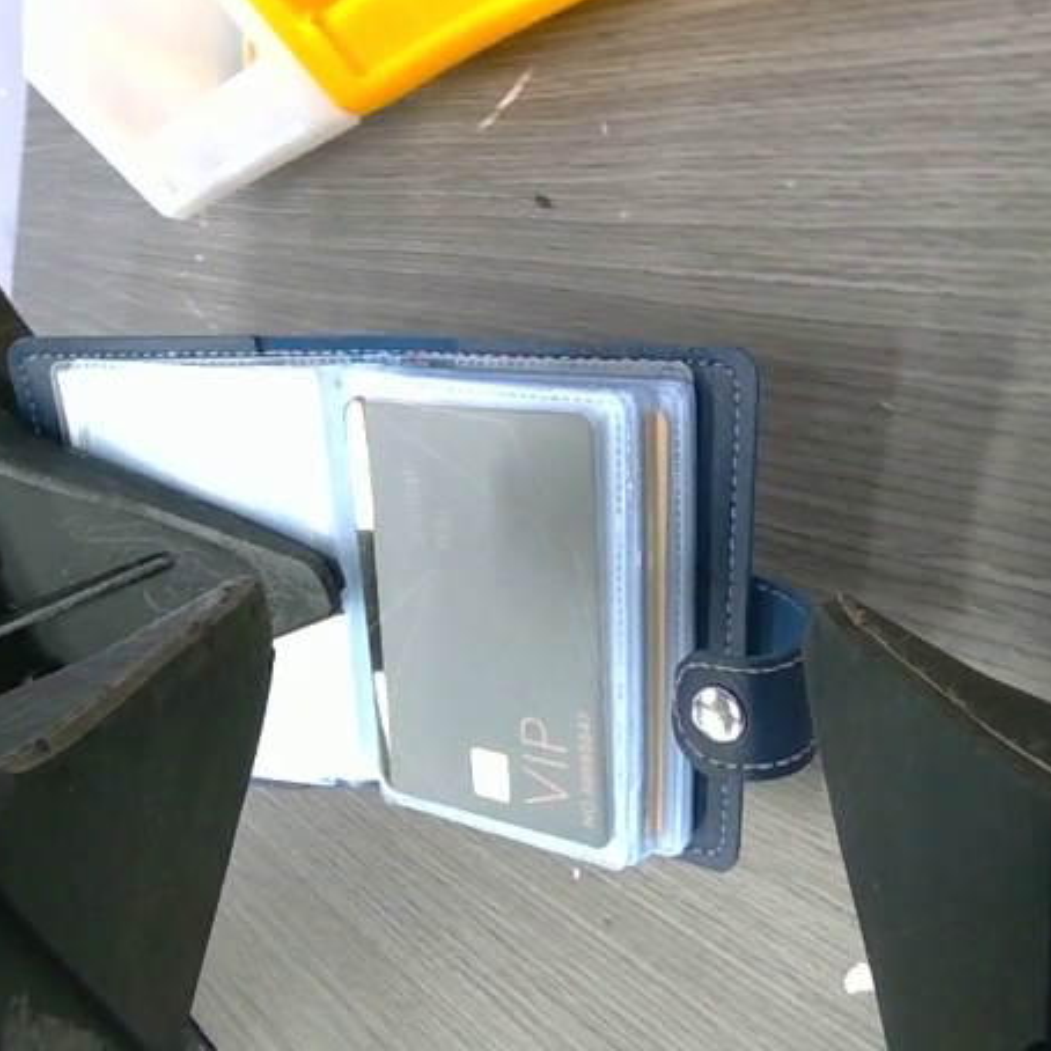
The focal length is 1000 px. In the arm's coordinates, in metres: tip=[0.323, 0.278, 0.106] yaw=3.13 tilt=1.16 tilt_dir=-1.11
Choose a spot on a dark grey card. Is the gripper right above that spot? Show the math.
Dark grey card: at (487, 593)
Where the gripper would land: (748, 604)
Error right in the picture ≈ -0.039 m
Error up in the picture ≈ 0.002 m
Picture right, in the arm's axes = (cos(yaw), sin(yaw)) = (cos(3.13), sin(3.13)) = (-1.000, 0.012)
Picture up, in the arm's axes = (-sin(yaw), cos(yaw)) = (-0.012, -1.000)
Move = error right × picture right + error up × picture up = -0.039 × (-1.000, 0.012) + 0.002 × (-0.012, -1.000) = (0.039, -0.002) m
New position = tip + move = (0.323, 0.278) + (0.039, -0.002) = (0.362, 0.276) m
Distance to move = √(0.039² + (-0.002)²) = 0.039 m
Lined up (within 0.02 m)? 0.039 ≥ 0.02, so no
